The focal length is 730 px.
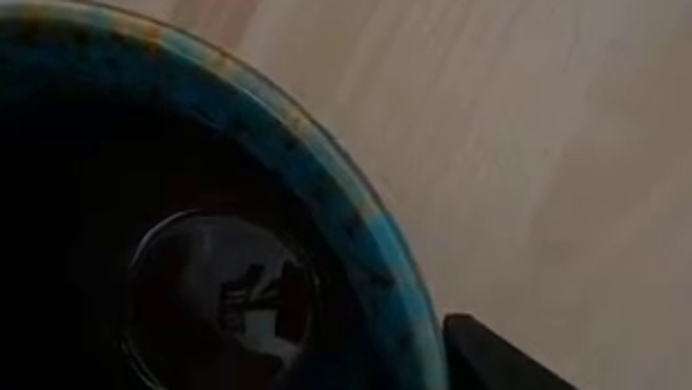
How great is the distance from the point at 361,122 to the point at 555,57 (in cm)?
5.5

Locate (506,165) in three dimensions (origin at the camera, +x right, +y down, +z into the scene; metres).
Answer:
(0.044, -0.008, 0.200)

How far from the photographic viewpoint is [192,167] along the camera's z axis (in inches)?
5.87

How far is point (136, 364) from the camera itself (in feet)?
0.545

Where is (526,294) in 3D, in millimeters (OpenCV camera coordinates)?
(50, 27, 200)

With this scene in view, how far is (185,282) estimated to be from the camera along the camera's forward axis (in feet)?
0.546

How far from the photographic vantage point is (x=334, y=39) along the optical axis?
0.202 metres

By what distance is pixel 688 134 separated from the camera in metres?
0.199

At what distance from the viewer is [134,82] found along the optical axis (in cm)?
9.9

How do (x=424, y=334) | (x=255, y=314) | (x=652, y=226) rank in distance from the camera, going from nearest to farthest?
(x=424, y=334)
(x=255, y=314)
(x=652, y=226)

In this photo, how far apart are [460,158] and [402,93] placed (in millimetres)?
24

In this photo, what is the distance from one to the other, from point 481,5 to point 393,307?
0.137 m

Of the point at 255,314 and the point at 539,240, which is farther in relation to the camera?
the point at 539,240

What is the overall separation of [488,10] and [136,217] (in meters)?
0.109

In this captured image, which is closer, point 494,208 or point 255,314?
point 255,314

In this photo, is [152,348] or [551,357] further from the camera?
[551,357]

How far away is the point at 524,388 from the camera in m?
0.078

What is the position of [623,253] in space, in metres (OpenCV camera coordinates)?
(0.076, 0.016, 0.199)

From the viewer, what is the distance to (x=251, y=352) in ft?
0.543

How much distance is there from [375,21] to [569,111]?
0.058m

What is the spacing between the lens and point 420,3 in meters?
0.201

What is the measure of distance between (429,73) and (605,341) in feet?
0.291

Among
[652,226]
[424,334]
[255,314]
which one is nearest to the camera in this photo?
[424,334]
